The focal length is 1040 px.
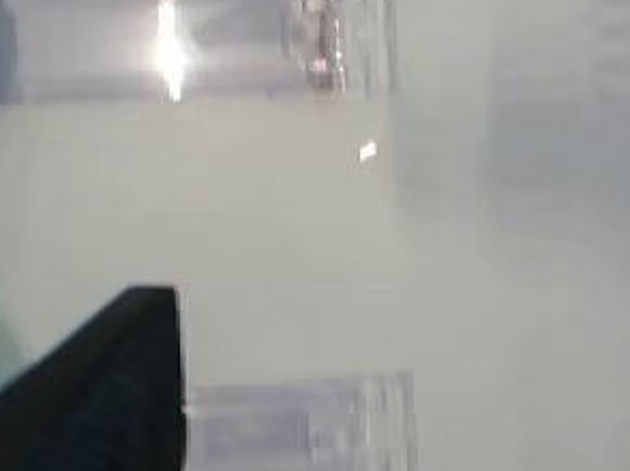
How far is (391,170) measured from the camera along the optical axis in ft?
1.011

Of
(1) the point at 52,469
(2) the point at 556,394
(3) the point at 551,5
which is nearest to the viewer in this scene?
(1) the point at 52,469

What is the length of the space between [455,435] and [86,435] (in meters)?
0.239

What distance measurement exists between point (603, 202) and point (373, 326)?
0.256ft

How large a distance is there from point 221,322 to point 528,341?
9.2 cm

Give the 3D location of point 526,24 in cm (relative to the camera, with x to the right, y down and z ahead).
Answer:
(6.1, -6.1, 29.5)

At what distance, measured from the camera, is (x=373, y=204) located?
311mm

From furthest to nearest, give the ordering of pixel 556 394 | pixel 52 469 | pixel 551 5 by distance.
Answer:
pixel 556 394 > pixel 551 5 > pixel 52 469

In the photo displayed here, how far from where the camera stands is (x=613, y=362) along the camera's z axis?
31.1 cm

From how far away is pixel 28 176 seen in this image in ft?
1.057

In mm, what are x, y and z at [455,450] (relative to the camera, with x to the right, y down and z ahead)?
(43, 65, 323)

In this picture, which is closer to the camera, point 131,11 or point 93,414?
point 93,414

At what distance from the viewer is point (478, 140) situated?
303 millimetres

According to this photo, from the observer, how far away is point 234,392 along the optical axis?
0.327 metres

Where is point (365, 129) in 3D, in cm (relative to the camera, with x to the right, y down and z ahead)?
(1.5, -3.1, 30.7)

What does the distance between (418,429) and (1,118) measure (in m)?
0.155

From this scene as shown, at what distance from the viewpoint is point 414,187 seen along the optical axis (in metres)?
0.308

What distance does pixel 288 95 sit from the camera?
0.307m

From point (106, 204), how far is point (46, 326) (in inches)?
1.65

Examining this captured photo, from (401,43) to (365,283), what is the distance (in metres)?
0.073

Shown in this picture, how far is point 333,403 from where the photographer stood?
0.324 meters

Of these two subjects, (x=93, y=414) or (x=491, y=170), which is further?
(x=491, y=170)

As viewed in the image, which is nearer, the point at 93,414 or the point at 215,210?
the point at 93,414
